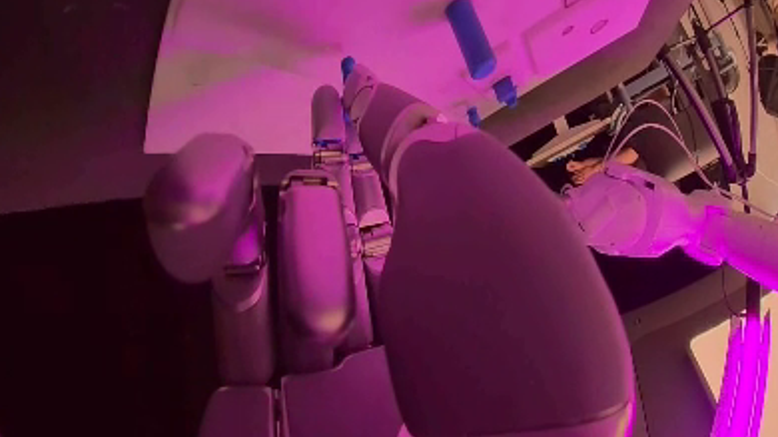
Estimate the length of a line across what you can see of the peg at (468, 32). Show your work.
True size ≈ 4.2 cm
Edges: (455, 0), (487, 76)
Size in pixels = √((487 − 455)² + (76 − 0)²) = 82 px
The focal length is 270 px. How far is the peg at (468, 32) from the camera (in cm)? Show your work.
Distance = focal length × true size ÷ size in pixels = 270 × 4.2 ÷ 82 = 13.8 cm
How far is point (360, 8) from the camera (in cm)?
13.6
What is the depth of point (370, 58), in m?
0.18
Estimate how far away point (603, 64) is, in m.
0.40
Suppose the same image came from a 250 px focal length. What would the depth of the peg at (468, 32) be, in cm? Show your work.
Distance = focal length × true size ÷ size in pixels = 250 × 4.2 ÷ 82 = 12.8 cm
